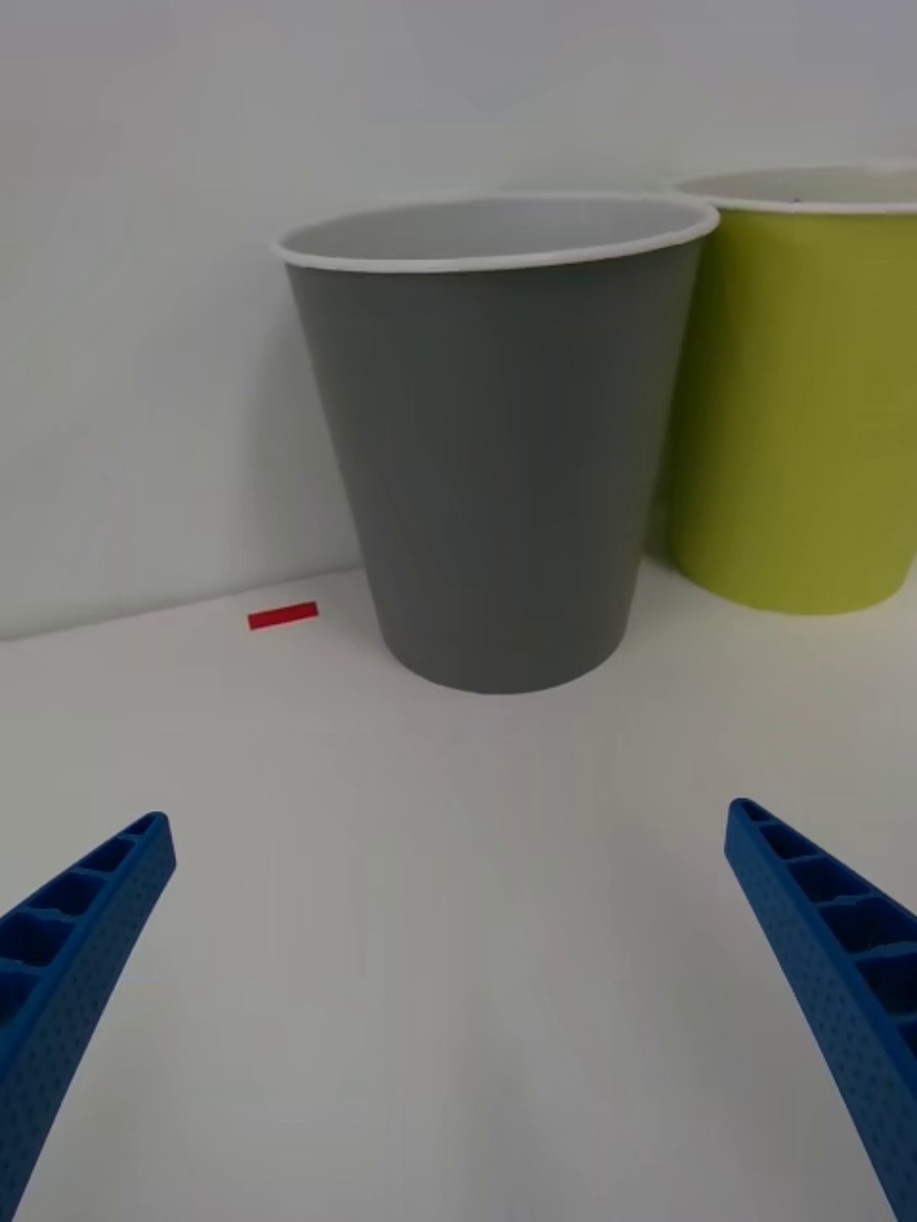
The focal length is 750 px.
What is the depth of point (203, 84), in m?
0.379
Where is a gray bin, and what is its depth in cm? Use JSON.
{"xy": [497, 422], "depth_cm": 31.5}
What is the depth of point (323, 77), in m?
0.393
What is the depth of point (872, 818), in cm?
33.1
